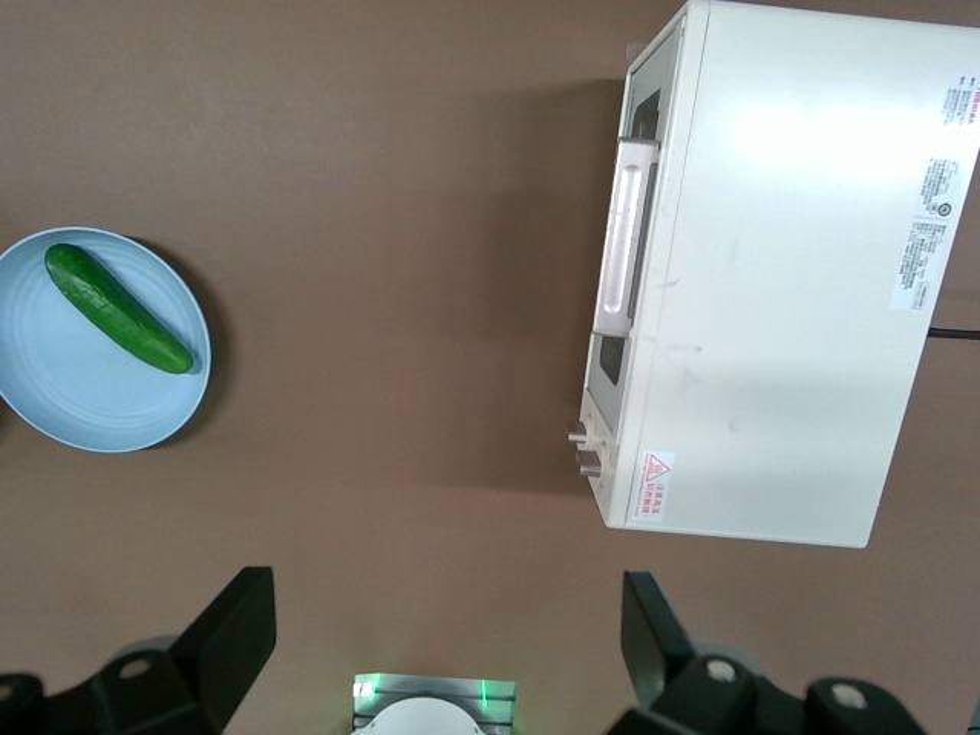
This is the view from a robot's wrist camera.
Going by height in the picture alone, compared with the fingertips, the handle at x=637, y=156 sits higher.
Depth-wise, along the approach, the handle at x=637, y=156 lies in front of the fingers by 257 millimetres.
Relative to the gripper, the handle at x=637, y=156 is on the right.
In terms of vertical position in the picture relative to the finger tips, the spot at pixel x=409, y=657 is further down.
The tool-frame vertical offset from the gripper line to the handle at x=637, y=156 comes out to 162 millimetres up.
